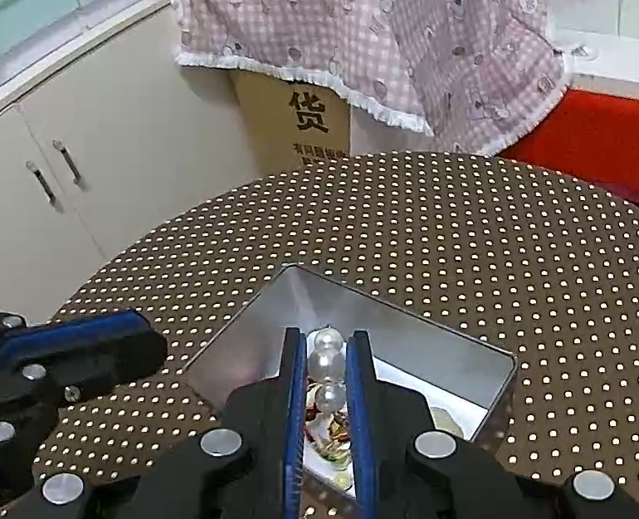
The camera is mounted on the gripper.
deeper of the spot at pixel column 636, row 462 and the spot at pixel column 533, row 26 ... spot at pixel column 533, row 26
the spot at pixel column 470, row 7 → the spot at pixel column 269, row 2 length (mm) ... 488
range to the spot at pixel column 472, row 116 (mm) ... 1226
